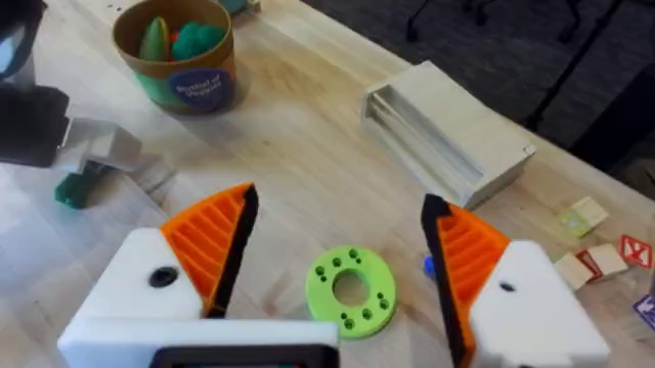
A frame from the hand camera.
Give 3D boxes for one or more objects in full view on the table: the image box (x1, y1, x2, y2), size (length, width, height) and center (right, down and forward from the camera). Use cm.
- green plastic ring: [305, 245, 396, 338]; [8.6, 8.1, 2.0]; [2.3, 10.6, 36.9] cm
- white wooden box: [361, 61, 535, 209]; [18.7, 11.1, 5.3]; [14.2, -6.0, 46.0] cm

